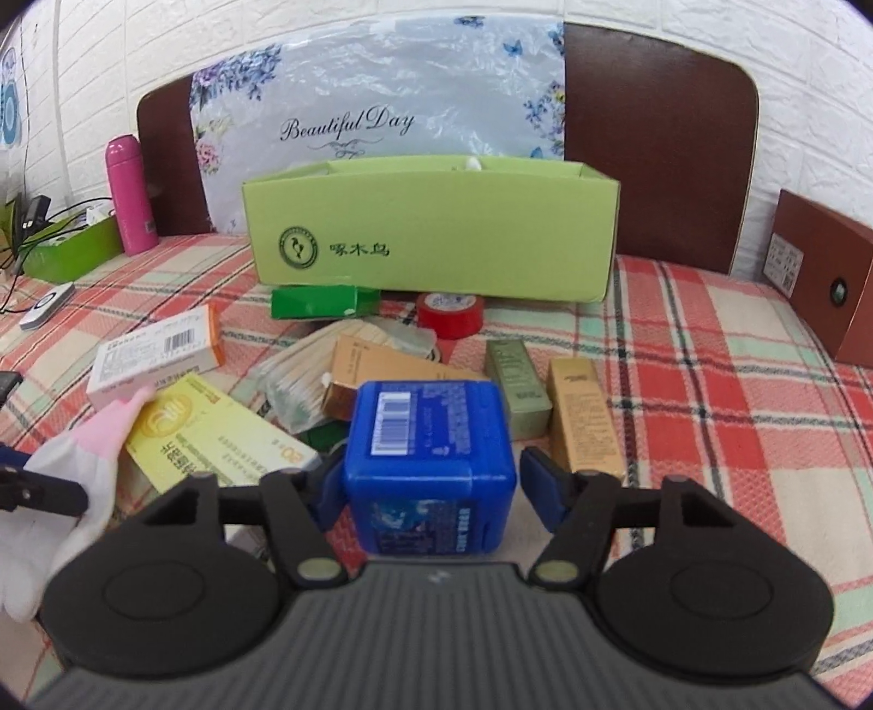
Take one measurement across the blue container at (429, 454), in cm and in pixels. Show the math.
Real span ≈ 5.5 cm
Edge pixels: (344, 468), (514, 467)
Apparent span = √((514 − 344)² + (468 − 467)²) = 170 px
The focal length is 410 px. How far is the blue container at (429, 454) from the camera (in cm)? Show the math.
Distance = focal length × real span / apparent span = 410 × 5.5 / 170 = 13.3 cm
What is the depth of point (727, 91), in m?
0.263
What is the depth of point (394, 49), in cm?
33.7
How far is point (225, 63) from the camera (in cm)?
37.7
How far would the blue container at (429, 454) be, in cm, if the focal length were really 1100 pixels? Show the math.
Distance = focal length × real span / apparent span = 1100 × 5.5 / 170 = 35.6 cm
